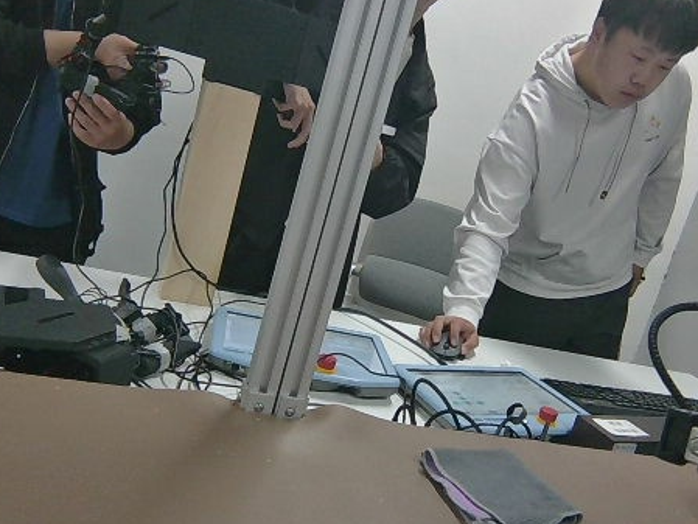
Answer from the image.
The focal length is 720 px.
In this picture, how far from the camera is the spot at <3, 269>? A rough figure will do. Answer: 124 cm
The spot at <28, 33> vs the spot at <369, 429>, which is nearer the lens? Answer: The spot at <369, 429>
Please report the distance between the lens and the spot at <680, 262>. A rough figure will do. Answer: 231 cm
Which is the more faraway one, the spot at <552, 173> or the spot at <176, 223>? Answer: The spot at <552, 173>
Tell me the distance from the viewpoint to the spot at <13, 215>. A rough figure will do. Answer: 152 cm
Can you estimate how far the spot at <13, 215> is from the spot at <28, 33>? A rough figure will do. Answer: 37 cm
